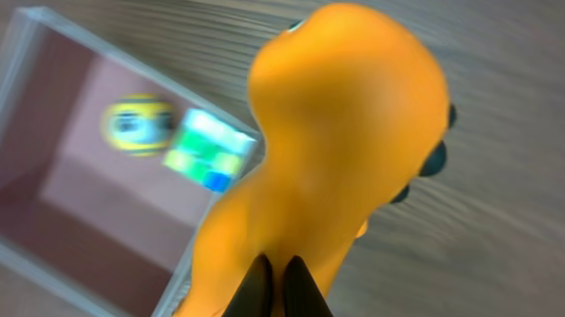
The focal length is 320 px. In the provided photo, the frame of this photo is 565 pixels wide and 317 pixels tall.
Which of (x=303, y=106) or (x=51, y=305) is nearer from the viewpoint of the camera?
(x=303, y=106)

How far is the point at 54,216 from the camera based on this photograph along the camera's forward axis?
1.087 ft

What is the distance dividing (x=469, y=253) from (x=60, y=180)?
43.1 centimetres

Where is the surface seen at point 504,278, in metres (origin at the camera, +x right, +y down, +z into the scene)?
(0.215, 0.116, 0.309)

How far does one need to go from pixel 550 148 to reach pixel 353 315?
0.803 feet

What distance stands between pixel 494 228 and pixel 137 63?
0.38 meters

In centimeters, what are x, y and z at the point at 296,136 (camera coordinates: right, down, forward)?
(0.4, -0.6, 9.3)

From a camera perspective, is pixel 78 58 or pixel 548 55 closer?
pixel 548 55

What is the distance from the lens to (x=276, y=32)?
30.0cm

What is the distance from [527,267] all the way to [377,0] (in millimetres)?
289

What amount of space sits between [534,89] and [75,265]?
0.45 m

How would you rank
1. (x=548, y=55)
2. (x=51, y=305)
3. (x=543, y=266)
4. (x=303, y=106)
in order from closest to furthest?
(x=303, y=106) → (x=548, y=55) → (x=543, y=266) → (x=51, y=305)

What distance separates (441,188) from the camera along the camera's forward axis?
0.997 feet

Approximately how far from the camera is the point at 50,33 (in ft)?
0.82

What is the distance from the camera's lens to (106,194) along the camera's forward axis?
337mm

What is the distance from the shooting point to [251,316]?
0.06 meters

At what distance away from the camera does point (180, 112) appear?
0.32 metres

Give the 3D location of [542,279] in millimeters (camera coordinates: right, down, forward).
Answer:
(248, 115, 306)

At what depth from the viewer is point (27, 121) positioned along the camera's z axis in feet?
0.92

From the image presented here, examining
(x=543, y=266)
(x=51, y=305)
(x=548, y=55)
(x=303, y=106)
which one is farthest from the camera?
(x=51, y=305)

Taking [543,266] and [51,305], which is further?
[51,305]

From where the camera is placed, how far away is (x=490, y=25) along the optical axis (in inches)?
11.10

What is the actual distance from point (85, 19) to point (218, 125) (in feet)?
0.65
